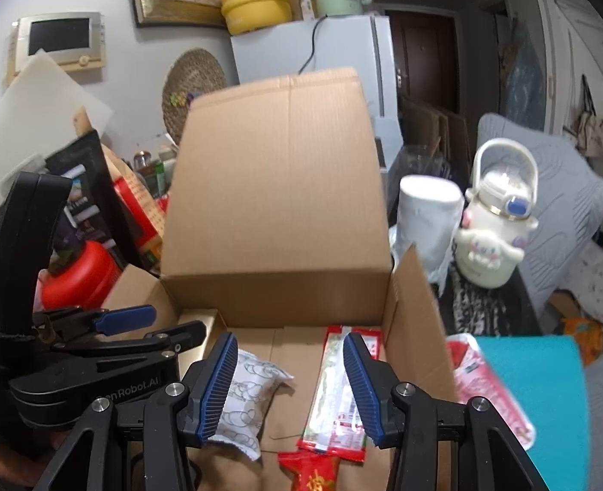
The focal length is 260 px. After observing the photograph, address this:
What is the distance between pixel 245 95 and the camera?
0.294m

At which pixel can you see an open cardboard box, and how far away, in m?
(279,189), 0.249 m

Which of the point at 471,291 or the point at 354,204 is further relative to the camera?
the point at 471,291

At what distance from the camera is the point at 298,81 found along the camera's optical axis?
0.285 m

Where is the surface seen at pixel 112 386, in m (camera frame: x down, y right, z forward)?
(0.053, -0.073, 0.072)

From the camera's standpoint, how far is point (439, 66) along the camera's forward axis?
2.501 meters

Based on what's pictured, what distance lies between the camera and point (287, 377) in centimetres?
21.6

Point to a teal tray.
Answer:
(545, 404)

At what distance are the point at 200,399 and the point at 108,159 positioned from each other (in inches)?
11.93

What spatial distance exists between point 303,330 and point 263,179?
164 mm

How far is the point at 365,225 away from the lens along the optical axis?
22.8 centimetres

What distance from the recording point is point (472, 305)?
0.288 meters

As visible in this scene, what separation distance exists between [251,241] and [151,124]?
1.757ft

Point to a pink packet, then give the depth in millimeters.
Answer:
(485, 387), 182 millimeters

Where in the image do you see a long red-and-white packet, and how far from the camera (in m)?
[339,387], 0.211 m

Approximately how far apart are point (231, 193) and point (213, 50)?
2.646 ft

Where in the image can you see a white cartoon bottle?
(493, 232)

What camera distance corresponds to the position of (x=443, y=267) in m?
0.303

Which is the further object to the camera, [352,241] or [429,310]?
[352,241]

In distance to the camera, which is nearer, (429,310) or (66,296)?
(429,310)

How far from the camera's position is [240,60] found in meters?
0.708

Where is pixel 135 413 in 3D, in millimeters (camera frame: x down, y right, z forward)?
(51, -52, 58)

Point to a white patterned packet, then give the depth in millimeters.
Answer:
[249, 395], 184 millimeters
